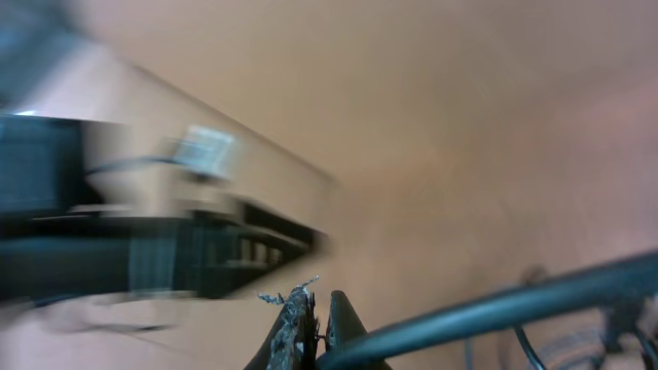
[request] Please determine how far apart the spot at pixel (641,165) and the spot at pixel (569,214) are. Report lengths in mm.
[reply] 84 mm
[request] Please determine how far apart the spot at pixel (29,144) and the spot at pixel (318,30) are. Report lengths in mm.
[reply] 427 mm
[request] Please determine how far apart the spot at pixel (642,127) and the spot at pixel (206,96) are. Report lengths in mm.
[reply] 877 mm
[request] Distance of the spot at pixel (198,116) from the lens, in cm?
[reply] 102.4 cm
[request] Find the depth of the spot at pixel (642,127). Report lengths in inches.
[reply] 14.7 in
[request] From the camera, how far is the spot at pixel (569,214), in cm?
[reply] 39.9 cm
